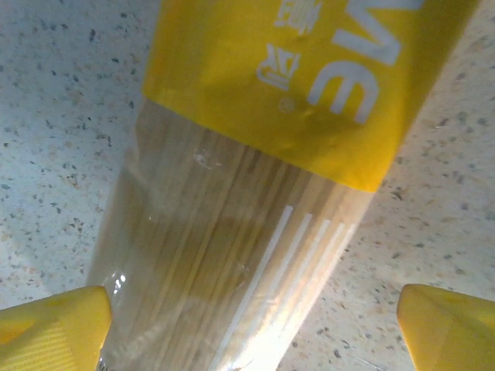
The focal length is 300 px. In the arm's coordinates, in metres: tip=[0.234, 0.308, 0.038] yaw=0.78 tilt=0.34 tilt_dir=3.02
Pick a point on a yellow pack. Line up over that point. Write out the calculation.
Yellow pack: pixel (320, 84)
Spot straight below the gripper: (253, 300)
Error right in the picture ≈ 0.018 m
Error up in the picture ≈ 0.062 m
Picture right, in the arm's axes = (cos(yaw), sin(yaw)) = (cos(0.78), sin(0.78)) = (0.711, 0.703)
Picture up, in the arm's axes = (-sin(yaw), cos(yaw)) = (-0.703, 0.711)
Move = error right × picture right + error up × picture up = 0.018 × (0.711, 0.703) + 0.062 × (-0.703, 0.711) = (-0.031, 0.057) m
Goal = tip + move = (0.234, 0.308) + (-0.031, 0.057) = (0.203, 0.365) m
Distance to move = √((-0.031)² + 0.057²) = 0.065 m
Lined up before moving (within 0.02 m)? 0.065 ≥ 0.02, so no
